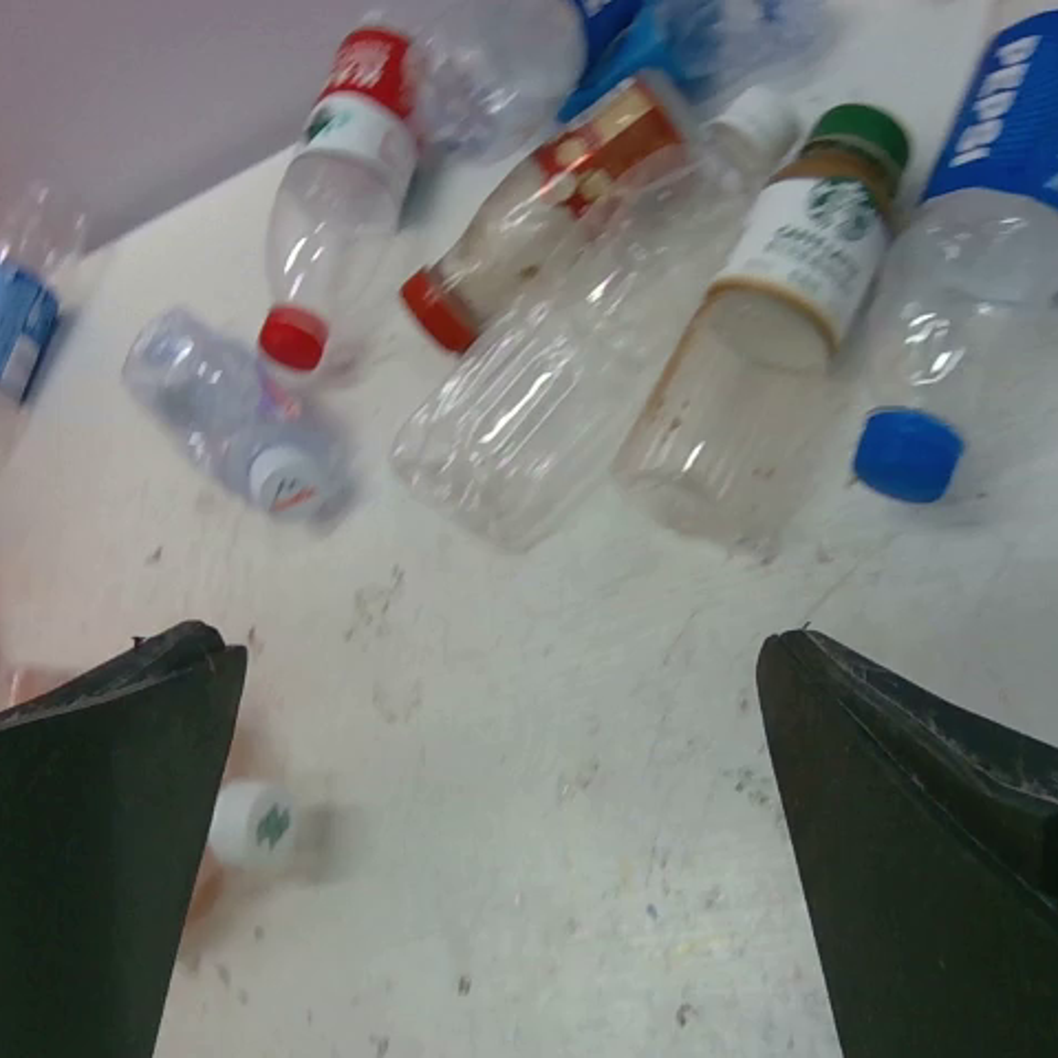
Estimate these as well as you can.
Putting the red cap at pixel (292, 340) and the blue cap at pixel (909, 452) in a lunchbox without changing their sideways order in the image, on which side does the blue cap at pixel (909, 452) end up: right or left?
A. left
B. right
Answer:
B.
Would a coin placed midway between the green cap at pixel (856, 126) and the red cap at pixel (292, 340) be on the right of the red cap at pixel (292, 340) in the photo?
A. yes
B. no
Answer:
A.
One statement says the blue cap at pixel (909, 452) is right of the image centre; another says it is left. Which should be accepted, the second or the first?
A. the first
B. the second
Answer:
A.
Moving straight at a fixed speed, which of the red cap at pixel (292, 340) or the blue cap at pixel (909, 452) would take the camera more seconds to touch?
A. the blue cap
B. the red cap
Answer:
B.
